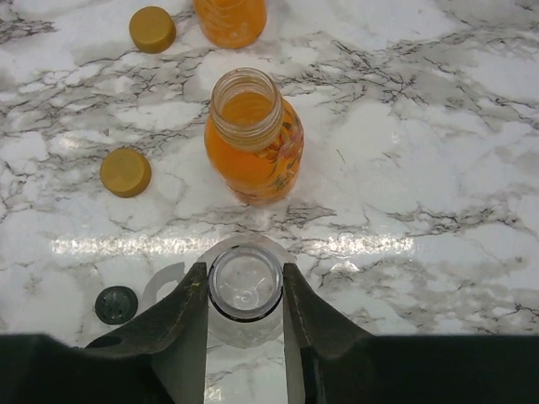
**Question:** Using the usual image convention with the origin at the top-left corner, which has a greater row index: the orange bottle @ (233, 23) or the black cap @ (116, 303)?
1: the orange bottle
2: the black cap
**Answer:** 2

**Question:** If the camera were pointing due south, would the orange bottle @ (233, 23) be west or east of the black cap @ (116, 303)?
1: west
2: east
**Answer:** 1

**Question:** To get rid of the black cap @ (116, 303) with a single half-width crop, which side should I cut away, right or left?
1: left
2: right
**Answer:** 1

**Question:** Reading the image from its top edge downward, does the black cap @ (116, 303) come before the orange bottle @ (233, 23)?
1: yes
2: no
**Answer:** 2

